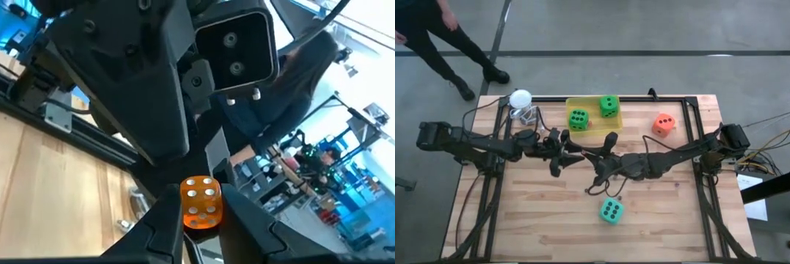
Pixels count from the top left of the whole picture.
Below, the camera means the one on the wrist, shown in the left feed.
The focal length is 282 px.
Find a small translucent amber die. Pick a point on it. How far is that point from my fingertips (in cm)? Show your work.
Where the fingertips would meet: at (206, 201), depth ≈ 10.9 cm
Small translucent amber die: at (202, 204), depth ≈ 9.5 cm
Forward = object depth − fingertip depth = 9.5 − 10.9 = -1.4 cm
Right of the fingertips ≈ -0.3 cm
Down from the fingertips ≈ -0.2 cm
Total distance = √(forward² + right² + down²) = √((-1.4)² + (-0.3)² + (-0.2)²) = 1.4 cm
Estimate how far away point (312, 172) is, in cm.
365.0
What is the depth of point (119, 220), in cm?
47.7
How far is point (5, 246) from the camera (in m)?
0.310
